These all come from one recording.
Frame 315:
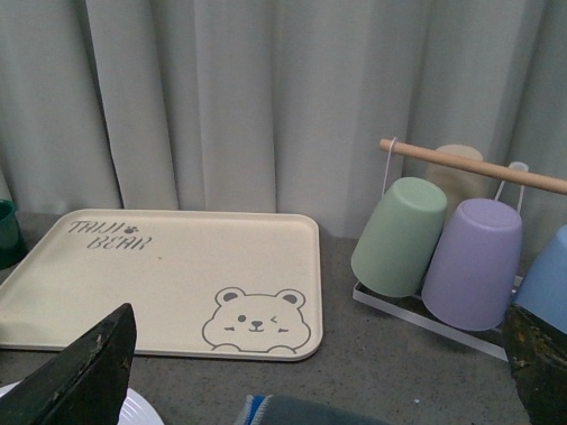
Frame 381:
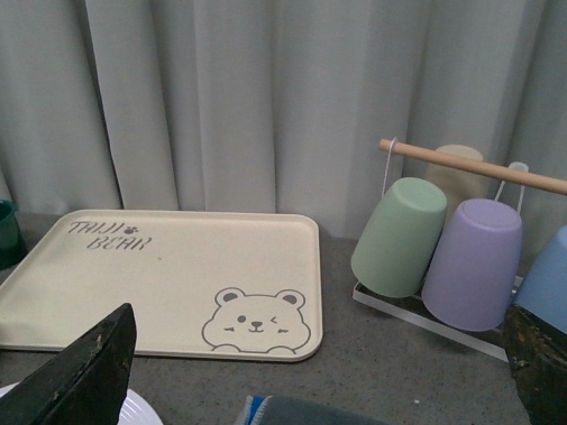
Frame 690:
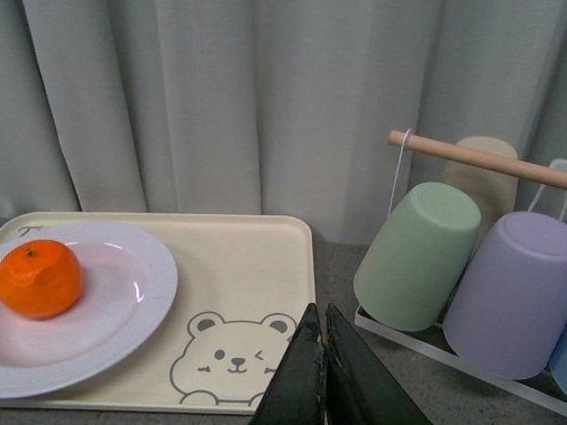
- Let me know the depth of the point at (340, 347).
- 8.3 cm
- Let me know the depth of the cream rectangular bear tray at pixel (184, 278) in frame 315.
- 54.7 cm
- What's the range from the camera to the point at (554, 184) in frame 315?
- 42.9 cm
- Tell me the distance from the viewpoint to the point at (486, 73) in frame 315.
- 51.6 cm
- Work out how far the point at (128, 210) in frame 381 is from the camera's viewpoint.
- 66.1 cm
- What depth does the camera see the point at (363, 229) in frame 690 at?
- 53.3 cm
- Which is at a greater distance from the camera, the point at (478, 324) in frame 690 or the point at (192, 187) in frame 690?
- The point at (192, 187) in frame 690
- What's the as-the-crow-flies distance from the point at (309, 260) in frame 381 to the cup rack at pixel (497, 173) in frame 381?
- 24.5 cm
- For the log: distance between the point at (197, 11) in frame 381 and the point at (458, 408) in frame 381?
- 47.9 cm
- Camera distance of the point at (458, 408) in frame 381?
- 39.9 cm
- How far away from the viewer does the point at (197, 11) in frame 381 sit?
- 49.0 cm
